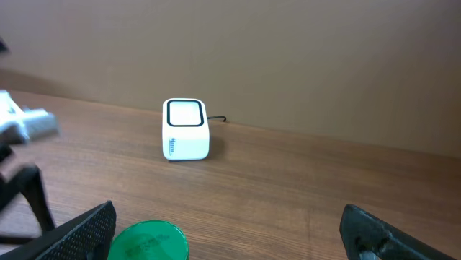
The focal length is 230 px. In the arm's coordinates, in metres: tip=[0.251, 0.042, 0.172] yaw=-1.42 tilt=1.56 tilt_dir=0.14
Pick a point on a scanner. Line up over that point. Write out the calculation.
Scanner: pixel (186, 130)
Where the gripper would land: below the picture
Offset right in the picture ≈ -0.068 m
Offset up in the picture ≈ 0.331 m
Picture right, in the arm's axes = (cos(yaw), sin(yaw)) = (cos(-1.42), sin(-1.42)) = (0.150, -0.989)
Picture up, in the arm's axes = (-sin(yaw), cos(yaw)) = (0.989, 0.150)
Move = offset right · picture right + offset up · picture up = -0.068 · (0.150, -0.989) + 0.331 · (0.989, 0.150) = (0.317, 0.117) m
New position = tip + move = (0.251, 0.042) + (0.317, 0.117) = (0.568, 0.159) m
Length of the move = √(0.317² + 0.117²) = 0.338 m
Lined up before moving (within 0.02 m)? 0.338 ≥ 0.02, so no
